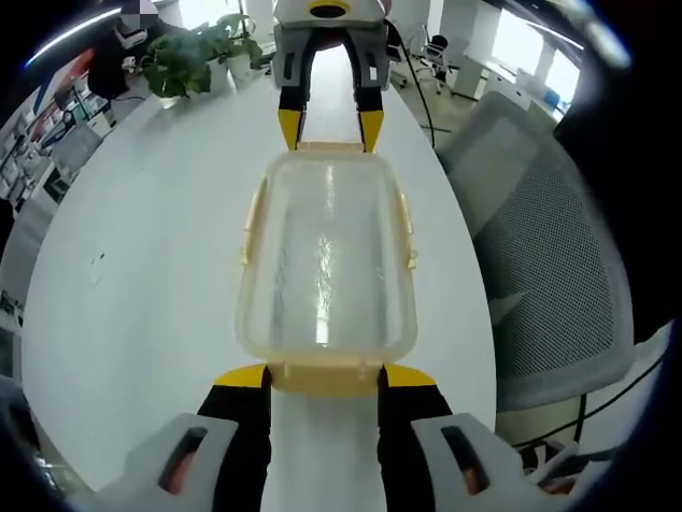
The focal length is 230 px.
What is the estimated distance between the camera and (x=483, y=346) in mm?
206

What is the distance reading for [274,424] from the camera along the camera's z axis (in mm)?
165

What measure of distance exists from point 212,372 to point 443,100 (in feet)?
11.571

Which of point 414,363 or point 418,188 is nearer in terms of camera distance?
point 414,363

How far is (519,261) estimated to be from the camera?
23.3cm

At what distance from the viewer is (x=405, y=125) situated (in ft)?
1.335

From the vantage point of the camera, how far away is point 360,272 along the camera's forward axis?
0.203m

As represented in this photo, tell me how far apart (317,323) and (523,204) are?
303 mm

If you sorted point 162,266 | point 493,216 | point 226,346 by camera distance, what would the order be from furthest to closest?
1. point 493,216
2. point 162,266
3. point 226,346

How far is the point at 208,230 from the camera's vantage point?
0.863 ft

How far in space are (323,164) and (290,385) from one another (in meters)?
0.181

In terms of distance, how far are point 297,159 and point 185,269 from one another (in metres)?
0.191

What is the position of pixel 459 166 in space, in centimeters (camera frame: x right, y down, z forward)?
(21.4, -16.1, 34.6)

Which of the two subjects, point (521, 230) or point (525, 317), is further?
point (521, 230)

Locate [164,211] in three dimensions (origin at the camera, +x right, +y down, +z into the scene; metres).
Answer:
(-0.283, -0.073, 0.279)

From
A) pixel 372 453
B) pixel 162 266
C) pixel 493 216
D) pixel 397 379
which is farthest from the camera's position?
pixel 493 216

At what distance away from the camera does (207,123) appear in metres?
0.409

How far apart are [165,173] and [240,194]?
0.215m

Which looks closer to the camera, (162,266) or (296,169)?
(296,169)

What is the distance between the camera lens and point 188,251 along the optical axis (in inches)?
9.76

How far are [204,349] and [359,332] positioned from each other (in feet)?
0.536

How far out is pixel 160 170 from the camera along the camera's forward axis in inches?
12.99

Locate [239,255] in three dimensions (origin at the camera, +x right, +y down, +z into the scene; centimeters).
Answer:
(-11.9, -0.1, 24.8)
